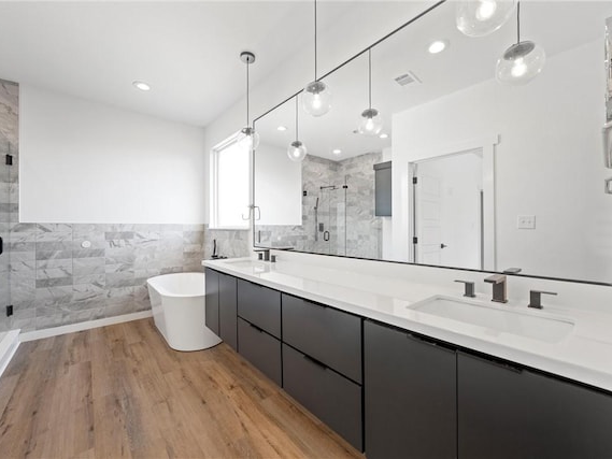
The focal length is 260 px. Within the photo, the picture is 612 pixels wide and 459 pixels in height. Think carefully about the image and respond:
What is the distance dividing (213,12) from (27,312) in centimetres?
361

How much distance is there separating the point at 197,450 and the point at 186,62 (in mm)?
3052

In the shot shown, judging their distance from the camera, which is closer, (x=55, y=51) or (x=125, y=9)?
(x=125, y=9)

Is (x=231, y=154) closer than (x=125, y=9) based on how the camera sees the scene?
No

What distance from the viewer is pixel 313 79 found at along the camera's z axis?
2.14 m

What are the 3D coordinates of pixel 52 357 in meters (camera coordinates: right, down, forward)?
(-2.43, 1.23, 2.46)

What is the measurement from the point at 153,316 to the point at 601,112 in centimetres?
437

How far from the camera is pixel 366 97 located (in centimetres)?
176

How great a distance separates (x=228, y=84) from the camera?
9.34 feet

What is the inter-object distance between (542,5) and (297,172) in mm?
1749

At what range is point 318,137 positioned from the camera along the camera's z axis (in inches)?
86.3

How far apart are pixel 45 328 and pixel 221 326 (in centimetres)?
234

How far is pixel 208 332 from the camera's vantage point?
8.74 ft

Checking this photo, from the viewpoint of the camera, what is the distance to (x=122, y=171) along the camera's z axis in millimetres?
3440

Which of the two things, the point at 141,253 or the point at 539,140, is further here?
the point at 141,253

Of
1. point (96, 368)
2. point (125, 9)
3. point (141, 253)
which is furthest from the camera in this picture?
point (141, 253)

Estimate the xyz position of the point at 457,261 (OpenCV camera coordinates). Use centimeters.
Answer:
(78, 17, 136)

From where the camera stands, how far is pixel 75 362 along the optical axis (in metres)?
2.37

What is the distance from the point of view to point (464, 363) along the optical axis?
820 millimetres

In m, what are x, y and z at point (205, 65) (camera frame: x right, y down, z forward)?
(-0.97, -1.59, 2.50)

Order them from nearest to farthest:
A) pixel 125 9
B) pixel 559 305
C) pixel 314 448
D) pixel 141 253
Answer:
pixel 559 305 < pixel 314 448 < pixel 125 9 < pixel 141 253

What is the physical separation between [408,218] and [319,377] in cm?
101

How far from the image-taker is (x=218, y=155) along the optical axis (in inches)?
153
